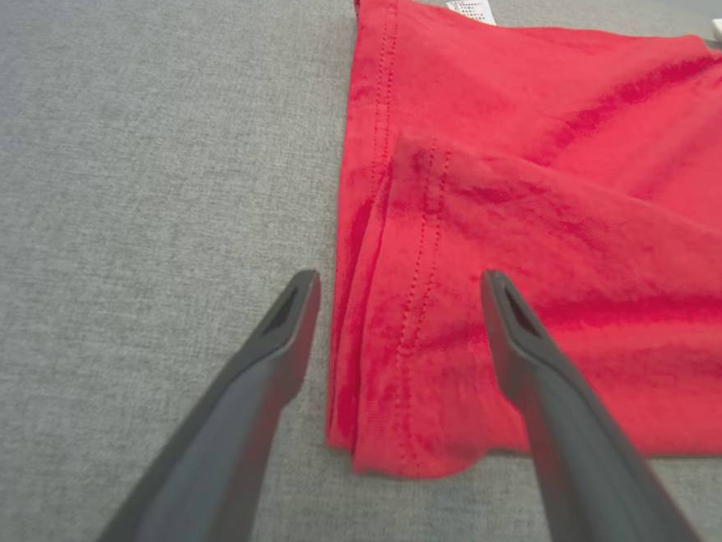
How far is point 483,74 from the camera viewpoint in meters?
0.176

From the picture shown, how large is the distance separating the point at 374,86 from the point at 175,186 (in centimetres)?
8.9

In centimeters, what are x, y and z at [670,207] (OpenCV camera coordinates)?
(13.0, -2.7, 15.6)

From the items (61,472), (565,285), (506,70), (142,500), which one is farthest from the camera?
(506,70)

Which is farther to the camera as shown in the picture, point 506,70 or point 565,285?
point 506,70

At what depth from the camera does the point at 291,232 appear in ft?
0.448

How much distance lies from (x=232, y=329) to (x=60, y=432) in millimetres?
48

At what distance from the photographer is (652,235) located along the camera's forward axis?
12.6 centimetres

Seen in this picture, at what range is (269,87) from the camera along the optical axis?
17.2 cm

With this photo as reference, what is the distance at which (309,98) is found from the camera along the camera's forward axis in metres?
0.171

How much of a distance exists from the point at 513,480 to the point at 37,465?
125 mm

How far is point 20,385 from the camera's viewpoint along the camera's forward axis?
0.109 metres

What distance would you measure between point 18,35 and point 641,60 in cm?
29.9

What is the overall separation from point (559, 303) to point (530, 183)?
3.9cm

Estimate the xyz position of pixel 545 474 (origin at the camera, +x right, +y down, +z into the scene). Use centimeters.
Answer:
(3.2, 3.6, 6.8)

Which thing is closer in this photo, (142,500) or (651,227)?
(142,500)

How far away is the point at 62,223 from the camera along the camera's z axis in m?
0.129

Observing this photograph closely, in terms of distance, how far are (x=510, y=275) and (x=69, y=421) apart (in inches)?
5.07

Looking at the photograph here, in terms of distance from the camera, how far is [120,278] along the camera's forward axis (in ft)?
0.404

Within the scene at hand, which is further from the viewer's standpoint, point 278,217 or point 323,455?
point 278,217

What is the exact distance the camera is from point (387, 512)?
10.8 cm

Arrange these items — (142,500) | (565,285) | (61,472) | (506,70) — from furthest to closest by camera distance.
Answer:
(506,70), (565,285), (61,472), (142,500)

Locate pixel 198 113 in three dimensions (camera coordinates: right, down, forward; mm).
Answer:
(-63, -62, 159)
